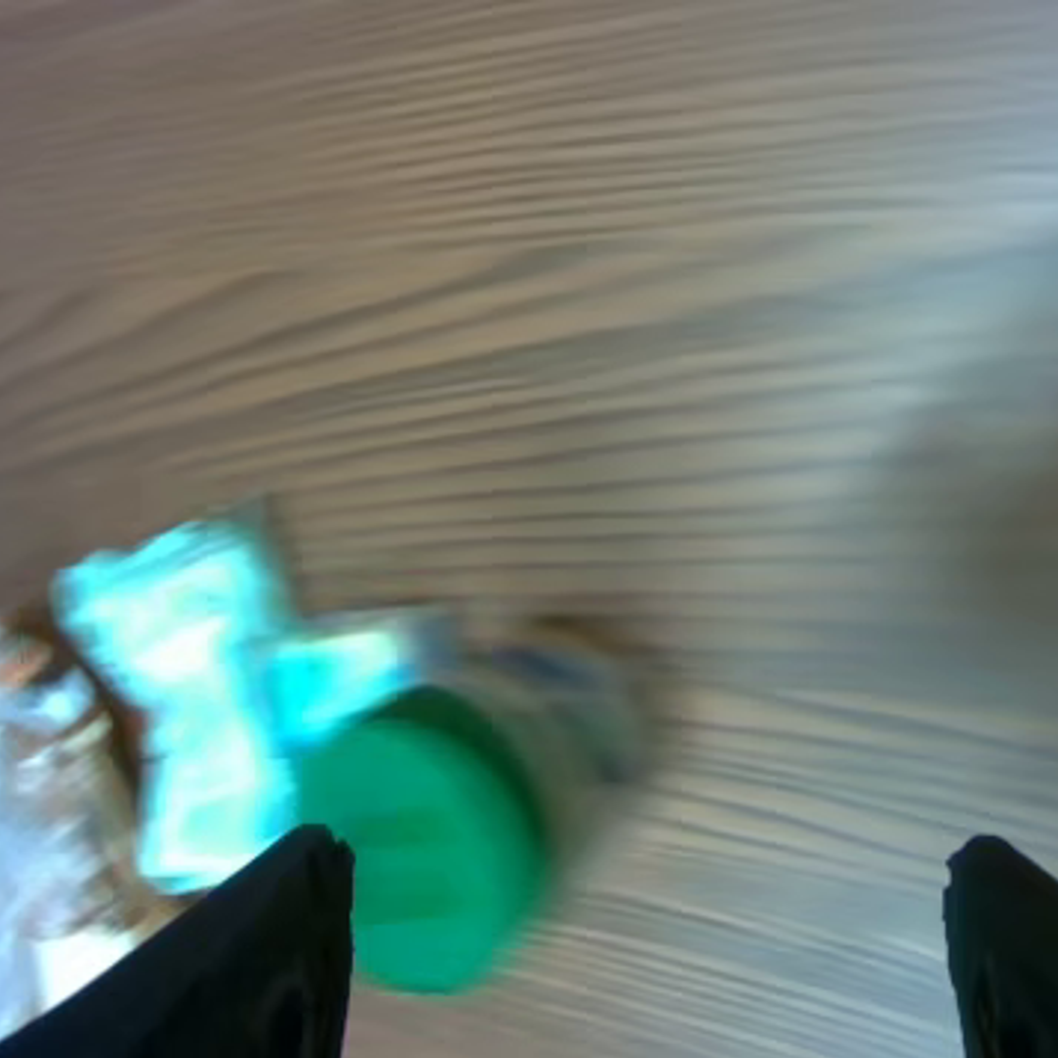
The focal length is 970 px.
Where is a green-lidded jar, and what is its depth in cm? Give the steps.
Position in the image: (460, 783)
Endpoints: (420, 686), (541, 910)
Size in pixels = sqrt((541 - 420)^2 + (910 - 686)^2) = 255 px
Physical size: about 5.6 cm
Distance = focal length * physical size / size in pixels = 970 * 5.6 / 255 = 21.3 cm
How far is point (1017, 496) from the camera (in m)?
0.23
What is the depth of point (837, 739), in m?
0.26
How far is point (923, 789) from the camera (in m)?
0.25
